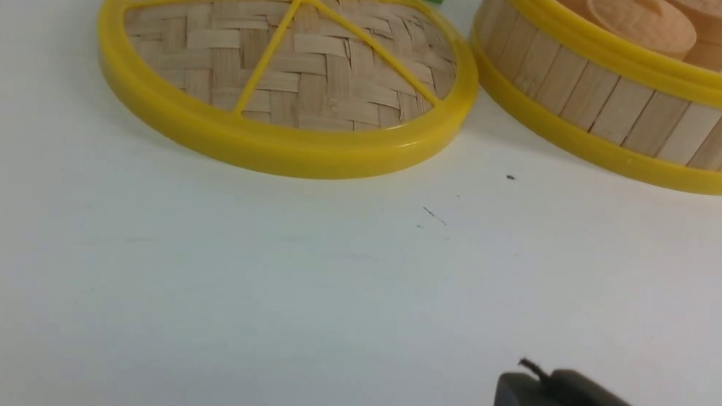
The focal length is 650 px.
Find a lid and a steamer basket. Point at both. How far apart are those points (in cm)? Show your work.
Lid: pixel (311, 83), depth ~ 33.3 cm
Steamer basket: pixel (643, 112), depth ~ 34.4 cm
Difference in the image plane ~ 17.4 cm
Depth difference = 34.4 - 33.3 = 1.1 cm
Distance = sqrt(difference in the image plane**2 + depth difference**2) = sqrt(17.4**2 + 1.1**2) = 17.4 cm
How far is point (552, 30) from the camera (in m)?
0.354
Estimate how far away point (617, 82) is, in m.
0.342
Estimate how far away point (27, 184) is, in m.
0.286
